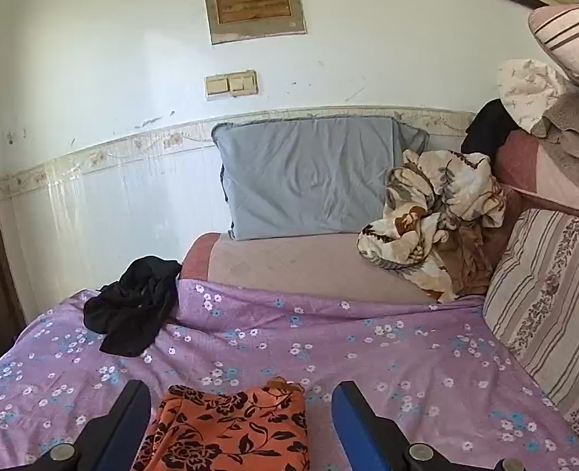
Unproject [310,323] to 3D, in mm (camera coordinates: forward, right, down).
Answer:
(798, 53, 211)

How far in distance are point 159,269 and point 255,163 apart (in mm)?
413

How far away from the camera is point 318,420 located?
1.579 ft

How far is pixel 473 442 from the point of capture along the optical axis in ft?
1.255

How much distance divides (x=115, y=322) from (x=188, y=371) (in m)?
0.254

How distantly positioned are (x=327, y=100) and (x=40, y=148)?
107.2 cm

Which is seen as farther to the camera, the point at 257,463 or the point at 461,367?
the point at 461,367

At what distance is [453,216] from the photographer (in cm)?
81.8

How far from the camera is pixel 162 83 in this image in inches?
39.63

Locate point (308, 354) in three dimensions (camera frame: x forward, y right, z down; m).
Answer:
(0.685, 0.045, 0.251)

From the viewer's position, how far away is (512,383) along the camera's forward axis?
19.48 inches

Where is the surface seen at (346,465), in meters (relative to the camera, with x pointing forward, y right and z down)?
(0.379, 0.091, 0.307)

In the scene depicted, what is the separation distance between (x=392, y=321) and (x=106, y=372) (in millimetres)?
680

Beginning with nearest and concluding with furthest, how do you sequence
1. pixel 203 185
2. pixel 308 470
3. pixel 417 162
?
pixel 308 470, pixel 417 162, pixel 203 185

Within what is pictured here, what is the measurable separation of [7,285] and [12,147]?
0.578 meters

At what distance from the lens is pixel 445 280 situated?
80.7cm

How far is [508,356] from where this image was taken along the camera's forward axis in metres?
0.581

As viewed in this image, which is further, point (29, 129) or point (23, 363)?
point (29, 129)

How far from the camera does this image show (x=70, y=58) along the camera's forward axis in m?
0.957

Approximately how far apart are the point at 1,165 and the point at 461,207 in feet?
5.389

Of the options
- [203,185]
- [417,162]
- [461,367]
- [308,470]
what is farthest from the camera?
[203,185]

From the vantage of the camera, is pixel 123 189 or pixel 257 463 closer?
pixel 257 463

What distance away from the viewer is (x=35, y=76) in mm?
953
